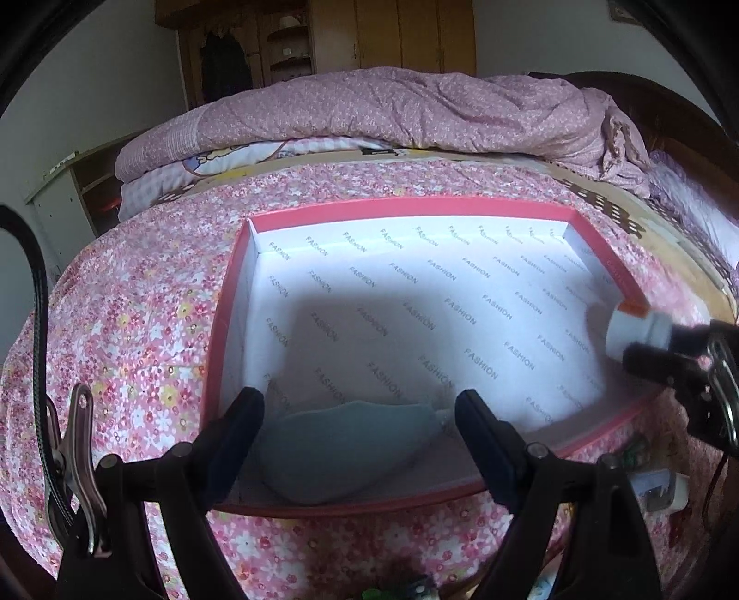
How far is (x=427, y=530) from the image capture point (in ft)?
0.308

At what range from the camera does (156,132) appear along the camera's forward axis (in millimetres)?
484

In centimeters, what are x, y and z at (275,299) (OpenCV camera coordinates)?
(-5.1, -1.0, 16.9)

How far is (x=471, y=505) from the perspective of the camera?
9.9 cm

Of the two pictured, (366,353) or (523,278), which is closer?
(366,353)

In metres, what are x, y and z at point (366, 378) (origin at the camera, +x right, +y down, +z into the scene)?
(0.004, 0.031, 0.138)

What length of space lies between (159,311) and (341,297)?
0.438 feet

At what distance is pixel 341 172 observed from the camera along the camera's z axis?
37.4cm

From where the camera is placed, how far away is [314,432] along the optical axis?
11.0 cm

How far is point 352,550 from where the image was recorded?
90mm

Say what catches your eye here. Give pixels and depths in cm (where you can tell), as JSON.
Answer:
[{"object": "box", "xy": [605, 263]}, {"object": "floral bedspread", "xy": [130, 323], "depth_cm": 16.3}, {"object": "bottle", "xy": [635, 326]}]

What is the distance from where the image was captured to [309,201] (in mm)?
298

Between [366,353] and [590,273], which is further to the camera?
[590,273]

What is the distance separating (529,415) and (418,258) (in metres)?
0.123

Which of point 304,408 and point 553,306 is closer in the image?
point 304,408

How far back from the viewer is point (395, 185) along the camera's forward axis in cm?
33.5

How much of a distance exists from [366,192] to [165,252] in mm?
239

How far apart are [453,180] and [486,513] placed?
0.404 m
